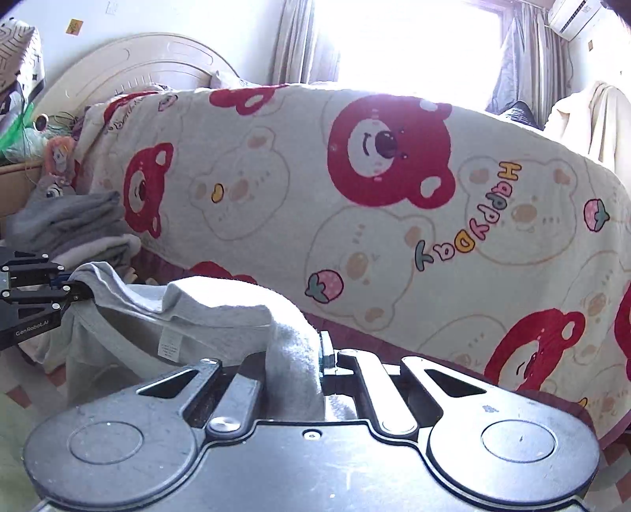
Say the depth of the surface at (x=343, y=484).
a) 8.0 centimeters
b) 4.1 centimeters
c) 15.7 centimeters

b)

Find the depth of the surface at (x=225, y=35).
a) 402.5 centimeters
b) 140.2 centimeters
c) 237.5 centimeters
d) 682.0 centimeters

b)

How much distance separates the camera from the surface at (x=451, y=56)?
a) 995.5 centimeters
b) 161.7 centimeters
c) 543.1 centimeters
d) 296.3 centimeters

b)

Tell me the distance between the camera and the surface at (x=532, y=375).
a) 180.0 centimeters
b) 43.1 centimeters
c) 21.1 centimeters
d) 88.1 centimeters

b)

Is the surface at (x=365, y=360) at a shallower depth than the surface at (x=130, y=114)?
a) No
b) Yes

b)

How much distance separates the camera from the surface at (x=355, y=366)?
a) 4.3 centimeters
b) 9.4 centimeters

b)

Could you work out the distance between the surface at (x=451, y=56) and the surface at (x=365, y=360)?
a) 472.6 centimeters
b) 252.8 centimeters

b)

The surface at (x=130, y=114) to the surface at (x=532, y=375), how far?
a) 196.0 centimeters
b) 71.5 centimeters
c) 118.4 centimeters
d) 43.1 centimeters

c)

